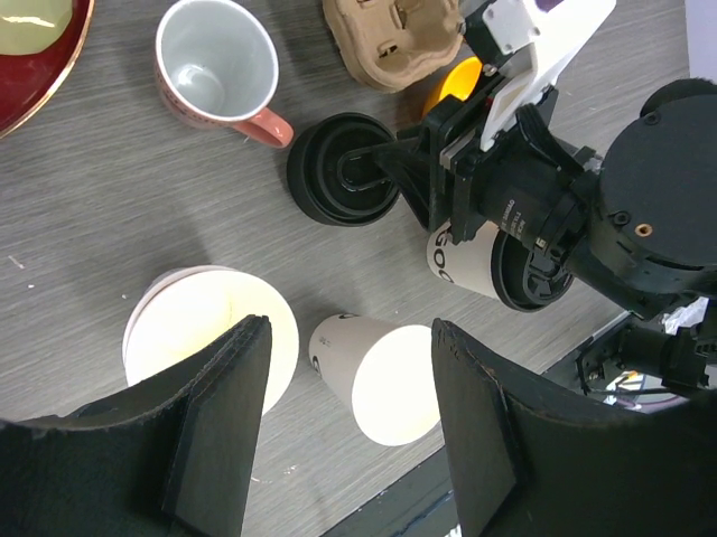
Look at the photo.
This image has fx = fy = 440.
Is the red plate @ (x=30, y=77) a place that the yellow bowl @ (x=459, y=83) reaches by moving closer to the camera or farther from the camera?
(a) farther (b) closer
(b) closer
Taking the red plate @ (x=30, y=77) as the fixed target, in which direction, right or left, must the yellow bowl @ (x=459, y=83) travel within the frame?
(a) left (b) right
(a) left
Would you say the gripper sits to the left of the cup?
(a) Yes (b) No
(b) No
